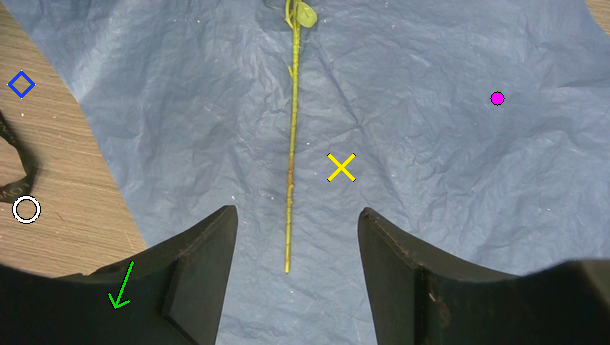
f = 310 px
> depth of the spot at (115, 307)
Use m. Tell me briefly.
Maybe 0.054 m.
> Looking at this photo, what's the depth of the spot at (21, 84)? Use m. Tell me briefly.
Roughly 0.343 m from the viewpoint.
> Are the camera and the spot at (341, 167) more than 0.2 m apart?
Yes
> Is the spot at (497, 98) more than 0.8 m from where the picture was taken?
No
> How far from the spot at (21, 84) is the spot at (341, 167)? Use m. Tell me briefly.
roughly 0.366 m
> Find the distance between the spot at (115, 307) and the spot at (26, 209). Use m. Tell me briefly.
Around 0.393 m, point to point.
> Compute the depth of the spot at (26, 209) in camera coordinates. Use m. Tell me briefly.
0.339 m from the camera.
